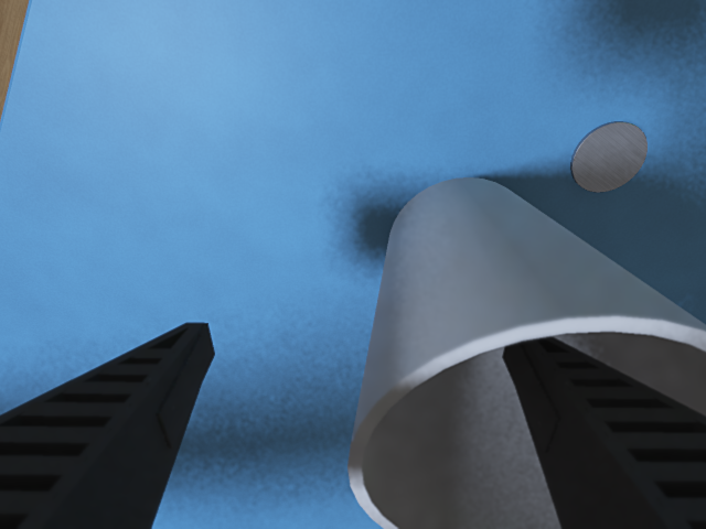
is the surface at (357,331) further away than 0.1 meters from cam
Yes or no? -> Yes
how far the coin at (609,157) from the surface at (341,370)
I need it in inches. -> 6.0 inches
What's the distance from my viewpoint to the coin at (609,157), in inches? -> 5.7 inches
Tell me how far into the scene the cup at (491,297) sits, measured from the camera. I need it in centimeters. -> 7.4 centimeters
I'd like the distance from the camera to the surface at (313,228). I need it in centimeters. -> 16.6 centimeters
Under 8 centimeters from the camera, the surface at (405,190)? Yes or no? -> No
